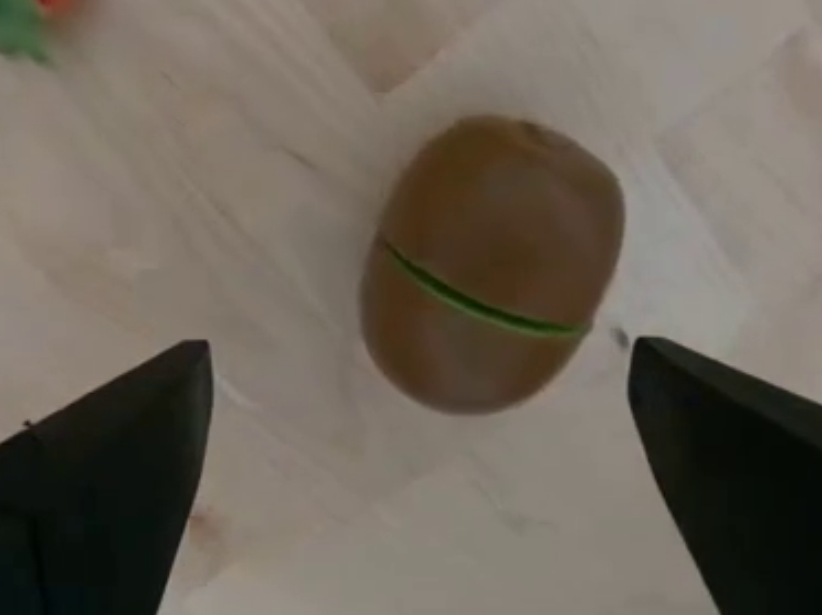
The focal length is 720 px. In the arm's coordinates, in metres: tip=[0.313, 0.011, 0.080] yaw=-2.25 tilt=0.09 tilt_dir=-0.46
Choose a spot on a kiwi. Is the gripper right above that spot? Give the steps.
Kiwi: pixel (492, 261)
Spot straight below the gripper: (407, 268)
Error right in the image ≈ 0.018 m
Error up in the image ≈ 0.003 m
Image right, in the arm's axes = (cos(yaw), sin(yaw)) = (cos(-2.25), sin(-2.25)) = (-0.628, -0.778)
Image up, in the arm's axes = (-sin(yaw), cos(yaw)) = (0.778, -0.628)
Move = error right · image right + error up · image up = 0.018 · (-0.628, -0.778) + 0.003 · (0.778, -0.628) = (-0.009, -0.016) m
Goal = tip + move = (0.313, 0.011) + (-0.009, -0.016) = (0.304, -0.005) m
Length of the move = √((-0.009)² + (-0.016)²) = 0.018 m
Lined up (within 0.02 m)? 0.018 < 0.02, so yes
